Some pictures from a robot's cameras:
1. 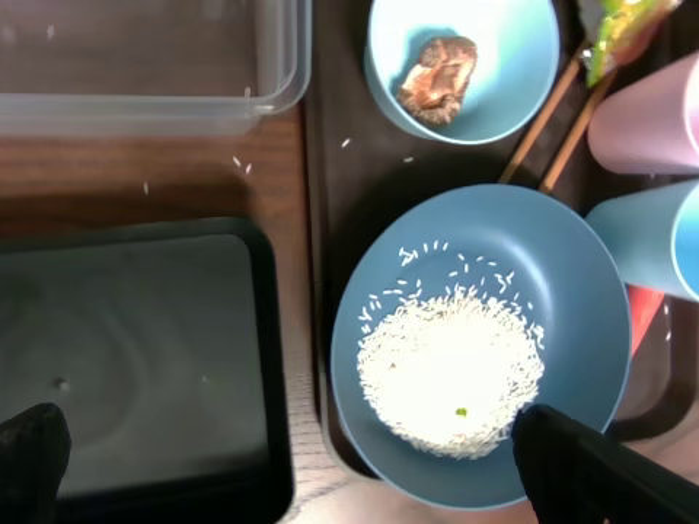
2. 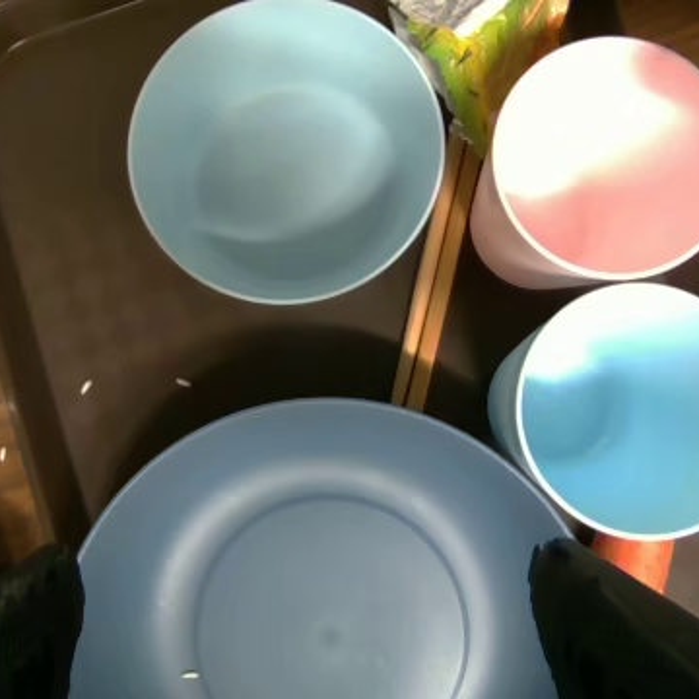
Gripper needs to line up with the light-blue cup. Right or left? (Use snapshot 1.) right
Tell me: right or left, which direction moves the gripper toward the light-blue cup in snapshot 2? right
